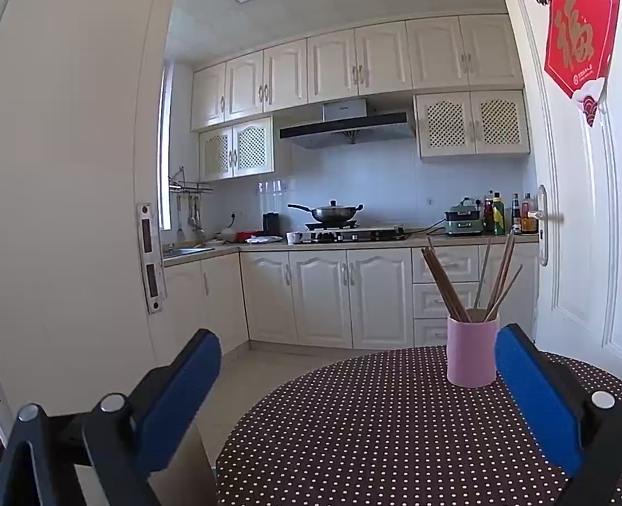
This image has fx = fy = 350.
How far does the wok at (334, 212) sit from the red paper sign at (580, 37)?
Straight line: 75.6 in.
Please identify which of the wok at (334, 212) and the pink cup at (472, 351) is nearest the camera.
It's the pink cup.
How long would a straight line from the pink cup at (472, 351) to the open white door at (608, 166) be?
18.6 in or so.
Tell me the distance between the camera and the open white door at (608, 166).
The depth is 18.9 in.
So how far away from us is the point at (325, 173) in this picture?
101.9 in from the camera.
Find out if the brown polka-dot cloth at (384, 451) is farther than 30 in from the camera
no
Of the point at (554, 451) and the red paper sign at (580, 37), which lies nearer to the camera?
The point at (554, 451) is nearer the lens.
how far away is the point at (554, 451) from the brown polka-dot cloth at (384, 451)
My estimate is 13.0 in.
